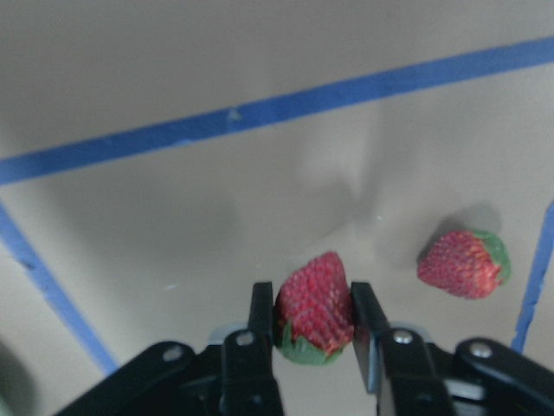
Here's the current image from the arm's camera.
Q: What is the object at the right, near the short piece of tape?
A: It is a red strawberry with a green leafy top.
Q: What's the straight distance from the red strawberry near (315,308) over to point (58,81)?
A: around 11 centimeters
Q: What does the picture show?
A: A black gripper has a strawberry between its fingers, with another strawberry lying on a pale surface marked with blue tape.
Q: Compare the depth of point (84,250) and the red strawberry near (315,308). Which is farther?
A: point (84,250)
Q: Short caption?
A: Gripper holding a strawberry
